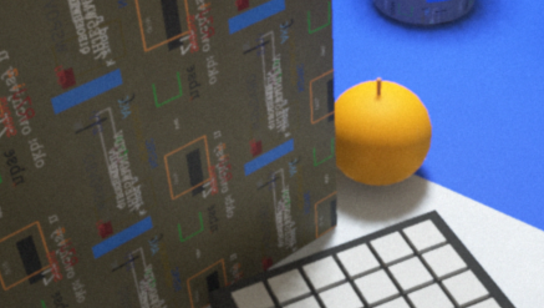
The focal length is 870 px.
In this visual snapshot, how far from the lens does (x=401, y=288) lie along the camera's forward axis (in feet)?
1.402

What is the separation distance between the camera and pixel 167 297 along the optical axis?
16.59 inches

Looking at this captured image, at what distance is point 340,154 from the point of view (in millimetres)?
480

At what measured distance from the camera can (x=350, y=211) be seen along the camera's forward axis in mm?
490

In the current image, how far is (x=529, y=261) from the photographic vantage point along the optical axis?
45.5 cm

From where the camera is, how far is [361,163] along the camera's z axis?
0.474 m
